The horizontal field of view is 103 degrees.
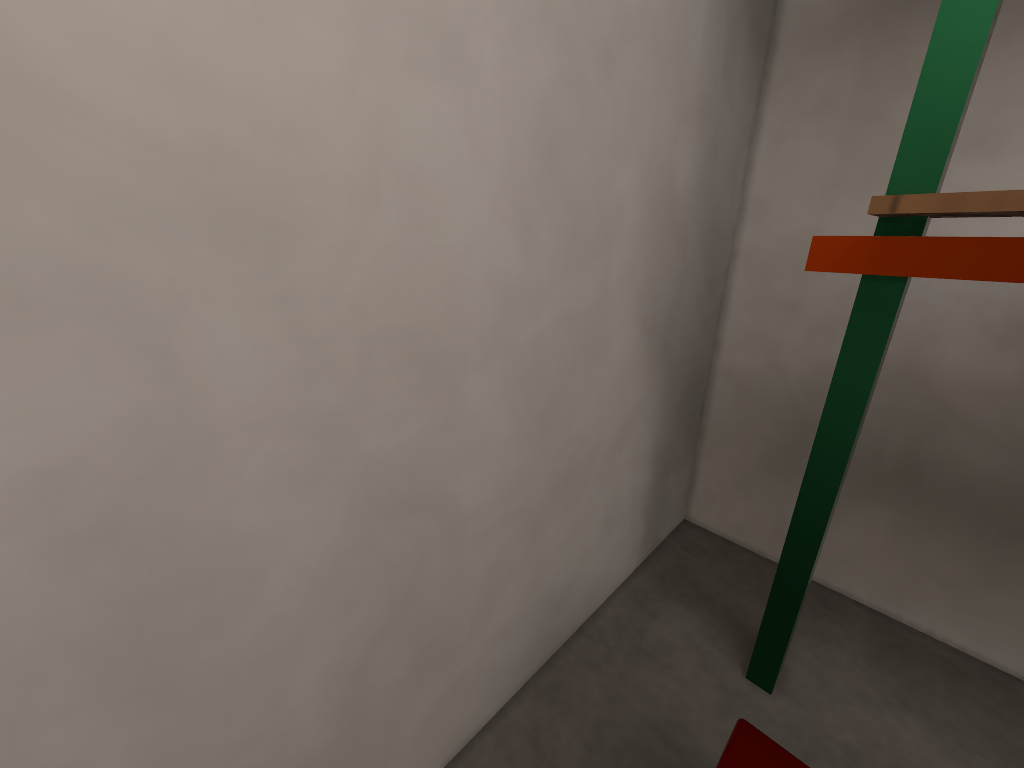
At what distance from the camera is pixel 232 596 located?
2.639 feet

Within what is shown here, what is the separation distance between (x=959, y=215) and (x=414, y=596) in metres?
1.73

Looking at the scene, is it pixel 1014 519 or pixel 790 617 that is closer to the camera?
pixel 790 617

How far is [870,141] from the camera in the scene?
1.72 meters

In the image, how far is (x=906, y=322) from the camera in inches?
69.91

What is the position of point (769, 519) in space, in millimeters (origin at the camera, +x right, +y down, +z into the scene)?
(1487, 782, 2381)

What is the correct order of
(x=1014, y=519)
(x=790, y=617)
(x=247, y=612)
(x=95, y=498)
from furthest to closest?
(x=1014, y=519) → (x=790, y=617) → (x=247, y=612) → (x=95, y=498)

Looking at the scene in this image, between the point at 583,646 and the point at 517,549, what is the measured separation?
83.9 centimetres

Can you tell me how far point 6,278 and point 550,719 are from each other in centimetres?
199.2

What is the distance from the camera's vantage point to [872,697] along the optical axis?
67.42 inches

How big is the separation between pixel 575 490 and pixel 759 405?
1.31 m

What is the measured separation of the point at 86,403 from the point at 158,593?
35.7cm

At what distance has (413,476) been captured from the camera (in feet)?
3.44

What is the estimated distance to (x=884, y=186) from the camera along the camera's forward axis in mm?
1725

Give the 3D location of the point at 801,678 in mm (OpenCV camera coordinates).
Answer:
(1252, 1274, 1784)

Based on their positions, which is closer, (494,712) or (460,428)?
(460,428)

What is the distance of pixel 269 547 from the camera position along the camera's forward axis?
0.83 m

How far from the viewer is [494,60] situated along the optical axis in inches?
35.97

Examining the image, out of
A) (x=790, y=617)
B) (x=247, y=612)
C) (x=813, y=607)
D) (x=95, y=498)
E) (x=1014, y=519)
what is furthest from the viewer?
(x=813, y=607)

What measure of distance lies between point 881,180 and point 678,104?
1.00 metres

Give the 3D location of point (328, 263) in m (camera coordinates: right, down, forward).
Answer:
(-0.345, -0.226, 0.775)

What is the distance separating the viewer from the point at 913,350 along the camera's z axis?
178.1 centimetres

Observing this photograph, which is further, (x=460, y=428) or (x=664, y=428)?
(x=664, y=428)
